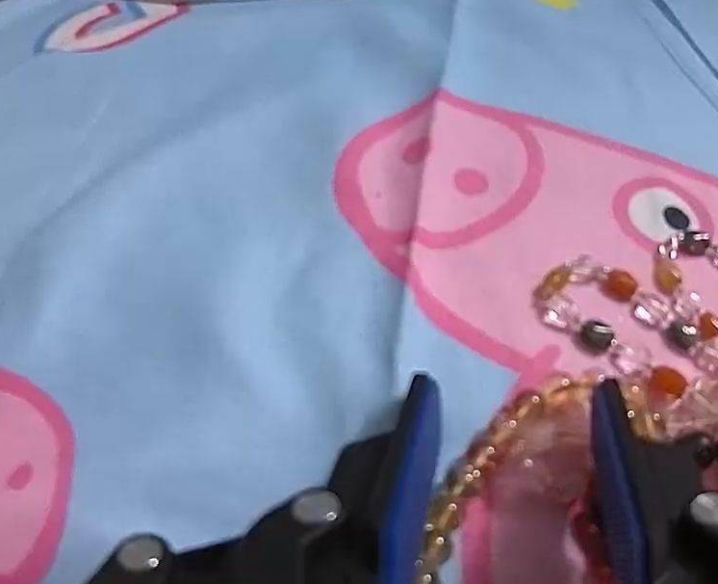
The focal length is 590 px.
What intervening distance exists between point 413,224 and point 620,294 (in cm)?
5.9

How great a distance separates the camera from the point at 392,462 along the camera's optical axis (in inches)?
3.65

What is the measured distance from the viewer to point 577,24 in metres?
0.241

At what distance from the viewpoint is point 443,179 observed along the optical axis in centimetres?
17.2

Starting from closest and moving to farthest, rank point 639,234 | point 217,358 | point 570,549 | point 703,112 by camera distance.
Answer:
point 570,549 < point 217,358 < point 639,234 < point 703,112

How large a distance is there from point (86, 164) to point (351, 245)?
0.095 meters

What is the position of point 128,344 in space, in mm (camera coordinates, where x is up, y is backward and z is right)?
(-13, -137, -57)

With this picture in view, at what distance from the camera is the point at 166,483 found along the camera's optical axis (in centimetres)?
11.7

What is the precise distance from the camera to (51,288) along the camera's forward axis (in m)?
0.147

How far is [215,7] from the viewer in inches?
9.46

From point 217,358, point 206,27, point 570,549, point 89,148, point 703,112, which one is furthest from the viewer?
point 206,27

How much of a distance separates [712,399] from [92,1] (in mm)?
310

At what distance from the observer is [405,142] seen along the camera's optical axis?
0.595 feet

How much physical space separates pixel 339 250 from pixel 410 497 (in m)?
0.081

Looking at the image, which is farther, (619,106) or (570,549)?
(619,106)

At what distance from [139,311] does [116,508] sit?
5.0 cm

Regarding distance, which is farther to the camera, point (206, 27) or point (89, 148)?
point (206, 27)

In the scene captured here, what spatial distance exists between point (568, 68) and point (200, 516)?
0.204m

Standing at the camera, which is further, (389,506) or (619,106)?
(619,106)

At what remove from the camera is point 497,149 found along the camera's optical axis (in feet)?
0.592

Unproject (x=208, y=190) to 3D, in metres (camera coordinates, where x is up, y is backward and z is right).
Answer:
(0.029, -0.168, -0.045)

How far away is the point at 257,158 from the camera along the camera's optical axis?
17.6cm

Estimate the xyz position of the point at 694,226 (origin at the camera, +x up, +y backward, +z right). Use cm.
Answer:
(2.0, -16.2, 10.3)
